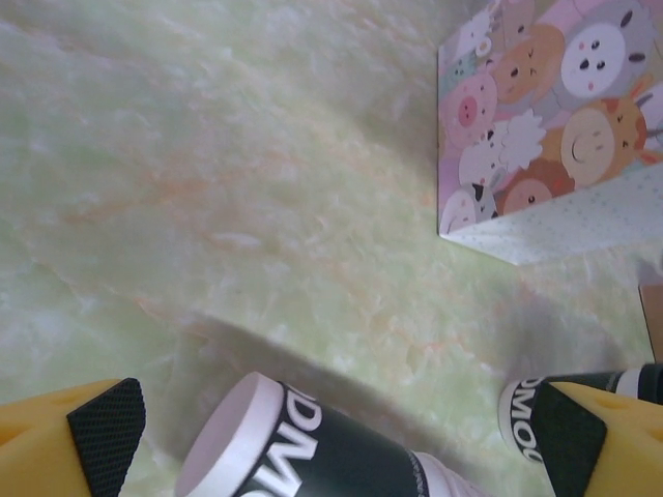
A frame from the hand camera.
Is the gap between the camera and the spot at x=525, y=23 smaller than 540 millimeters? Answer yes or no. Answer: yes
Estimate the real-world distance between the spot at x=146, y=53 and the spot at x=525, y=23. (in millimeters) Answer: 283
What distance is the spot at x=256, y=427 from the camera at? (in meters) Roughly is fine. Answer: 0.16
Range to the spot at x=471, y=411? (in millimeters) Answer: 320
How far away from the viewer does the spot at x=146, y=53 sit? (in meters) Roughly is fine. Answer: 0.24
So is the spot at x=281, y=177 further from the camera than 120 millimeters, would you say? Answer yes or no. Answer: yes
